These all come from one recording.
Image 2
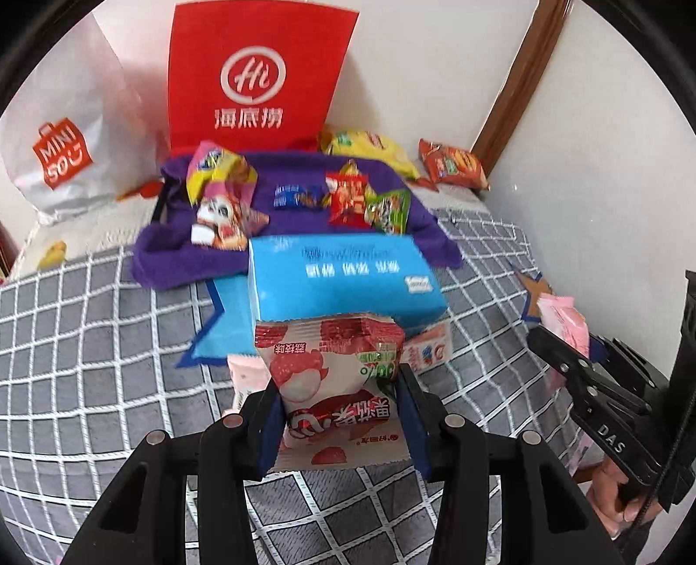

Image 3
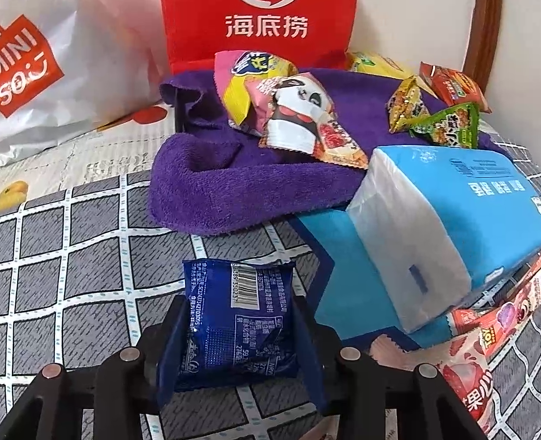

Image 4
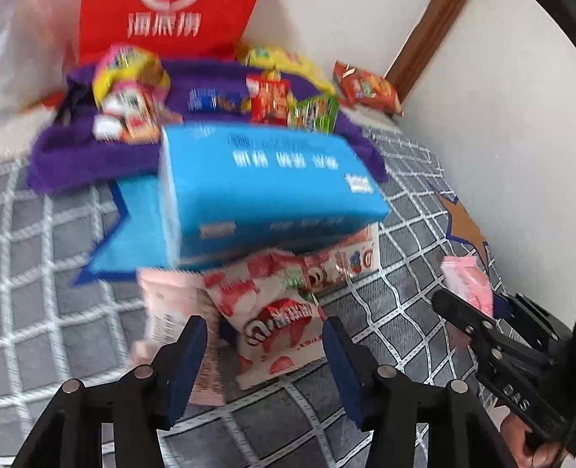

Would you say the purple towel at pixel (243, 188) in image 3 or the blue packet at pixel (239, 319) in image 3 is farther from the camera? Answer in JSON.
{"estimate": "purple towel"}
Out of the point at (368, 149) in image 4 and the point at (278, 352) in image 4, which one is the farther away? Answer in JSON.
{"estimate": "point at (368, 149) in image 4"}
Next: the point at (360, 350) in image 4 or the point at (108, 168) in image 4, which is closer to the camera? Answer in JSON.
{"estimate": "point at (360, 350) in image 4"}
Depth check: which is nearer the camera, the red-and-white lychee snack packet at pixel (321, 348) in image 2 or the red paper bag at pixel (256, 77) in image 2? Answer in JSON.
{"estimate": "red-and-white lychee snack packet"}
